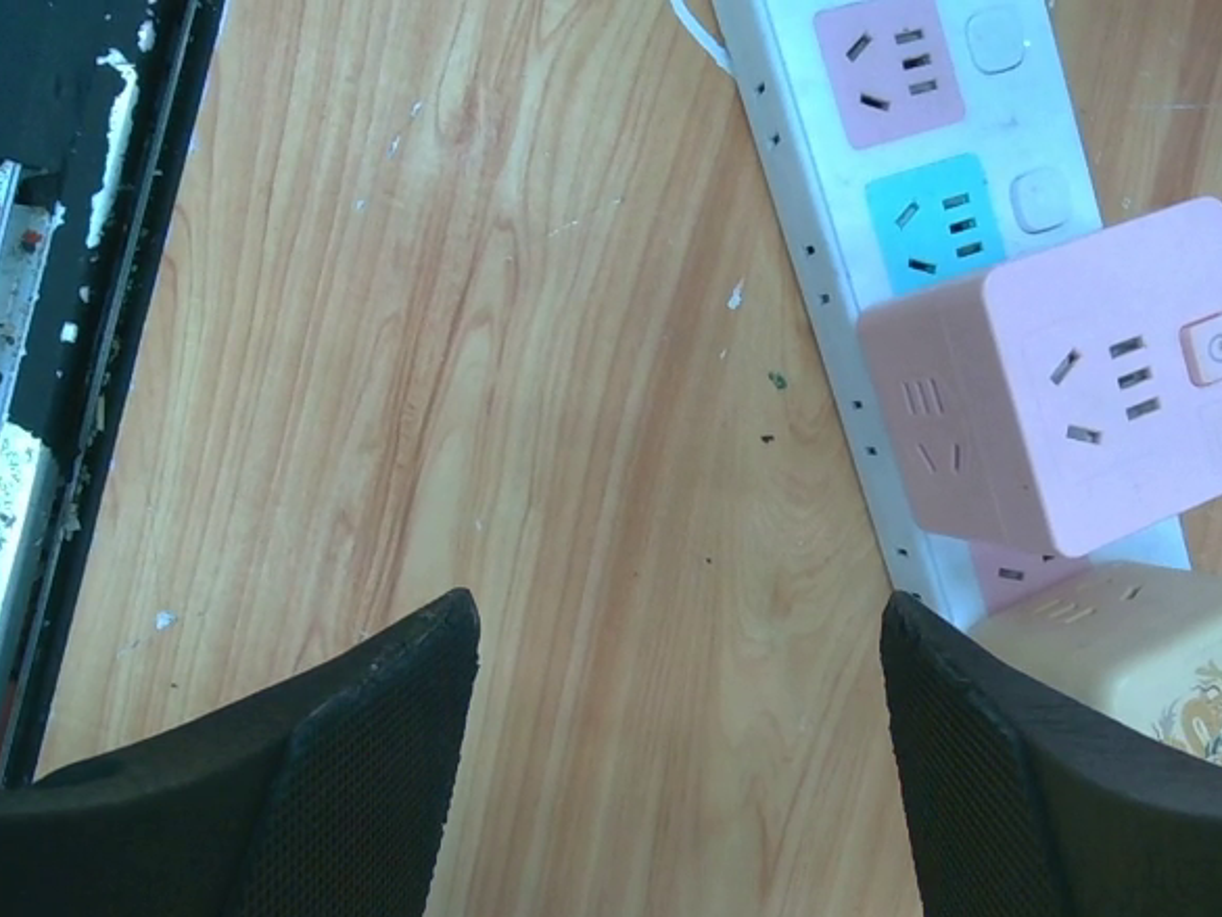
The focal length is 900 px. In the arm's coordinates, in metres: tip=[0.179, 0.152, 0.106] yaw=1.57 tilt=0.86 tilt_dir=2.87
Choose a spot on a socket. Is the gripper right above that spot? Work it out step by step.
Socket: at (1087, 345)
Where the gripper would land: (585, 553)
Gap right in the picture: about 0.082 m
Gap up in the picture: about 0.047 m
Picture right, in the arm's axes = (cos(yaw), sin(yaw)) = (cos(1.57), sin(1.57)) = (0.001, 1.000)
Picture up, in the arm's axes = (-sin(yaw), cos(yaw)) = (-1.000, 0.001)
Move = gap right * picture right + gap up * picture up = 0.082 * (0.001, 1.000) + 0.047 * (-1.000, 0.001) = (-0.047, 0.082) m
New position = tip + move = (0.179, 0.152) + (-0.047, 0.082) = (0.132, 0.234) m
Distance to move = sqrt((-0.047)^2 + 0.082^2) = 0.095 m
Lined up (within 0.02 m)? 0.095 >= 0.02, so no
